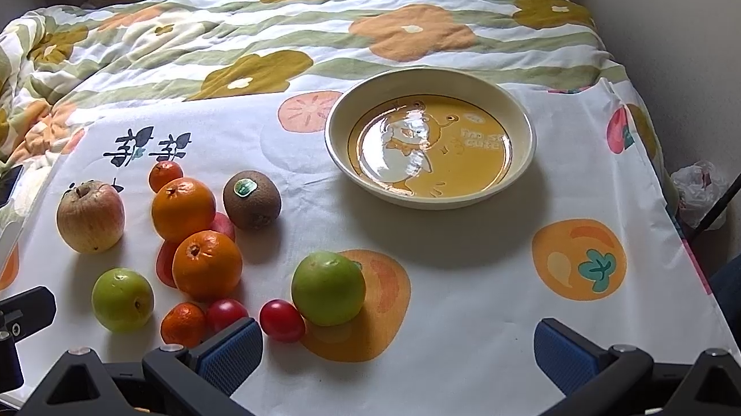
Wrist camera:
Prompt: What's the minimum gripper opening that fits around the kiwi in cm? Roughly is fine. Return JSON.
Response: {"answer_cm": 5}

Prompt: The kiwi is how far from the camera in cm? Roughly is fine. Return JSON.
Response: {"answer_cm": 34}

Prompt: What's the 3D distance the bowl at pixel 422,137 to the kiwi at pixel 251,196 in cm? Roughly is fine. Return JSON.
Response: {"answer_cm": 18}

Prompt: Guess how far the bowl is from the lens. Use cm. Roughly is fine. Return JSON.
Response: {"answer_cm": 43}

